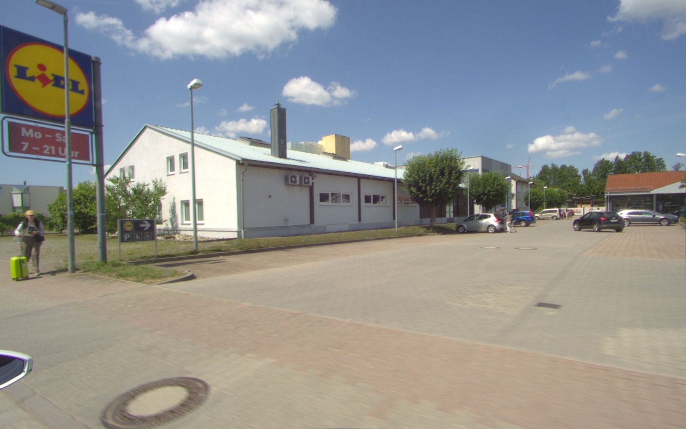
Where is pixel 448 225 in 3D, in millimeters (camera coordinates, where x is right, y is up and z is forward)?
(10437, -429, 34784)

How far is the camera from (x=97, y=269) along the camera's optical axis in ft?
29.7

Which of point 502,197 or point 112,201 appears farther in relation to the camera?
point 502,197

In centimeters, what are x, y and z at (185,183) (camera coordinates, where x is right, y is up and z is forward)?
(-944, 216, 2103)

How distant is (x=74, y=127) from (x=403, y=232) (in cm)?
2033

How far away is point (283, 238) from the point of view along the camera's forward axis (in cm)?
1706

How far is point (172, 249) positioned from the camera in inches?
526

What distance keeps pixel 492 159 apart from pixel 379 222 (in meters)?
33.2

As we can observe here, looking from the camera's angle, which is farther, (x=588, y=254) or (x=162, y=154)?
(x=162, y=154)

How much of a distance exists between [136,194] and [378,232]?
49.8ft

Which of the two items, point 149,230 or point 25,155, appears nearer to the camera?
point 25,155

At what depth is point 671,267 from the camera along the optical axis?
8.22 meters

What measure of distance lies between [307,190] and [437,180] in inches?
439

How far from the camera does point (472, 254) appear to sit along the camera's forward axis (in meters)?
12.0

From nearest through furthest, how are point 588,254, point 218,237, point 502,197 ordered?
point 588,254
point 218,237
point 502,197

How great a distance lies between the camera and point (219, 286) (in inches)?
281

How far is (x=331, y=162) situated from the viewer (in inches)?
1205

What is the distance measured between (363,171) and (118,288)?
23861 millimetres

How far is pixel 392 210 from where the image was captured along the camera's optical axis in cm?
2960

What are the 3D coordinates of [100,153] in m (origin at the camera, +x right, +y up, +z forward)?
(-6.91, 1.83, 9.98)

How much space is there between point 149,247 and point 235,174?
5619mm

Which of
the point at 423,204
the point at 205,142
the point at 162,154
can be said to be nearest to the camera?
the point at 205,142

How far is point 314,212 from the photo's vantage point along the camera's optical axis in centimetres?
2196
